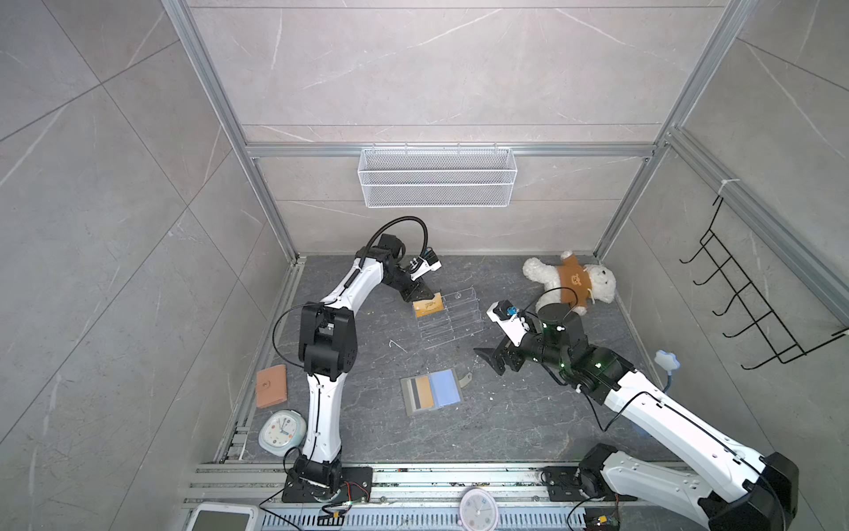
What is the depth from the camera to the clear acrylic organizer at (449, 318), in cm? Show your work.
Opposite edges: (442, 297), (456, 338)
Actual span ≈ 13.8 cm
Span in the image = √((456 − 442)² + (338 − 297)²) = 43 px
Focal length ≈ 320 px
Depth = focal length × actual span / span in the image = 320 × 13.8 / 43 = 102.7 cm
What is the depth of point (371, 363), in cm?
95.1
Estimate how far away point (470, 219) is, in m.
1.157
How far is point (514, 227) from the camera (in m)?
1.183
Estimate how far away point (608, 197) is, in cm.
108.8
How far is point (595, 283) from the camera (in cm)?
104.8
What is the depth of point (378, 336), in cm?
101.1
